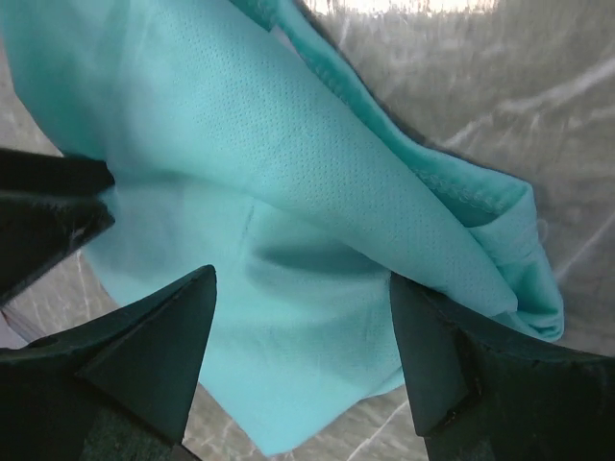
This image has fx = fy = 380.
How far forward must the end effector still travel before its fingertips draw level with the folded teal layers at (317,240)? 0.5 in
